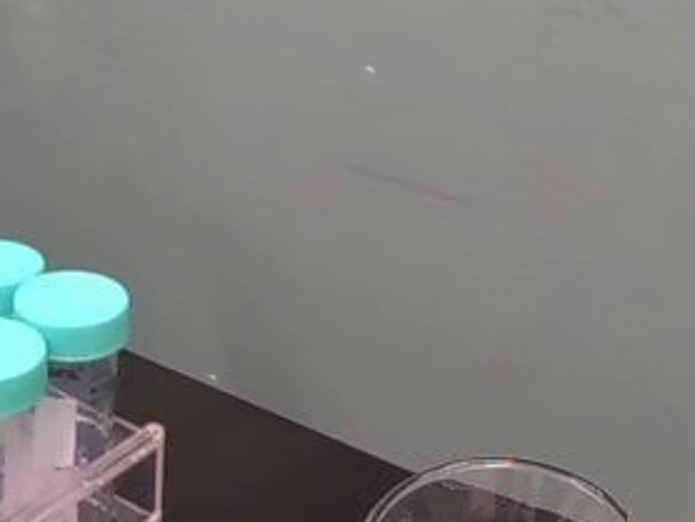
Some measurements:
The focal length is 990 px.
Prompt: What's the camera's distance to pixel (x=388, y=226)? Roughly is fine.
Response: 85 centimeters

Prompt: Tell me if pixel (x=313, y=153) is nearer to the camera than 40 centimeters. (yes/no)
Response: no

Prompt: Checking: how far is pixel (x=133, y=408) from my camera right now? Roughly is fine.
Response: 47 centimeters

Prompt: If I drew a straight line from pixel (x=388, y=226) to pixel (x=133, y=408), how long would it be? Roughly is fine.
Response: 41 centimeters

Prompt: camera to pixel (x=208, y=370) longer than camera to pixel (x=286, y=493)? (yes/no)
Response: yes

